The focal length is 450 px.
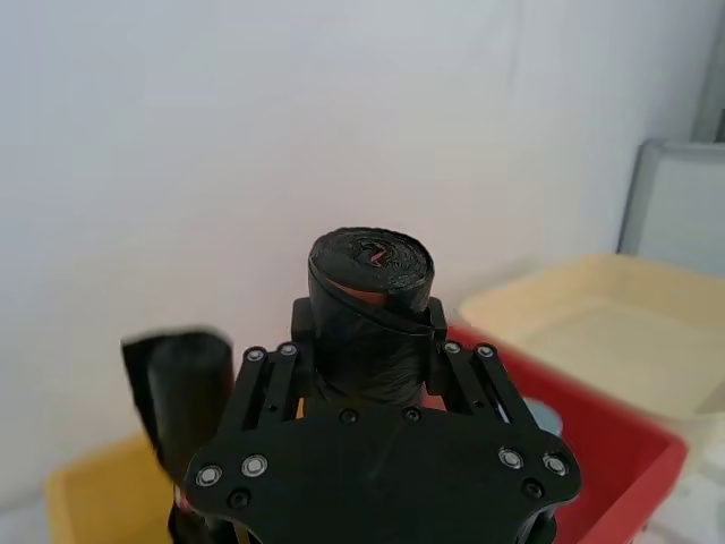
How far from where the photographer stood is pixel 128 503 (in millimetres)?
310

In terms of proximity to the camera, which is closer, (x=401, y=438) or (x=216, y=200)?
(x=401, y=438)

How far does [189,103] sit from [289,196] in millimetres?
116

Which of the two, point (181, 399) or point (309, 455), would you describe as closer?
point (309, 455)

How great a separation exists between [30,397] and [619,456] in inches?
17.57

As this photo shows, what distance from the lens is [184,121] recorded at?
1.132 ft

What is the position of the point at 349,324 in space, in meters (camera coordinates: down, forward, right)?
(0.016, 0.149, -0.005)

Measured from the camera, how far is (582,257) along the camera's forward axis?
0.641m

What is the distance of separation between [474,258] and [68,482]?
0.505 m

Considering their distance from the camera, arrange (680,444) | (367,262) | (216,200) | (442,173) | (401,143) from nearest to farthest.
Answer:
1. (367,262)
2. (680,444)
3. (216,200)
4. (401,143)
5. (442,173)

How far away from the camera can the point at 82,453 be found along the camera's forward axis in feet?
1.200

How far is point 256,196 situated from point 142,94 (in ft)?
0.387

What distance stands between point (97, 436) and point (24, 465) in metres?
0.050

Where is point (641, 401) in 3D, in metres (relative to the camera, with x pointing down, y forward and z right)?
(0.128, 0.455, 0.286)

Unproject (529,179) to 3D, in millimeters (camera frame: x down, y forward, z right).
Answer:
(-142, 648, 242)

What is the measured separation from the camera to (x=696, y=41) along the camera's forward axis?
846 mm

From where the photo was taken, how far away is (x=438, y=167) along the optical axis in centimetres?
52.8

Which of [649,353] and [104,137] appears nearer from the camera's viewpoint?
[104,137]

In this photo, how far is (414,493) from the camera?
0.306 feet

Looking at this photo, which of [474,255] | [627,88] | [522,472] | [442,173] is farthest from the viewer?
[627,88]

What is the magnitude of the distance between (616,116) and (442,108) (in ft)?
1.388

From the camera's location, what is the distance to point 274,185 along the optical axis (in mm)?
407

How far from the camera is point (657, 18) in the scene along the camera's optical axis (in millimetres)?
739
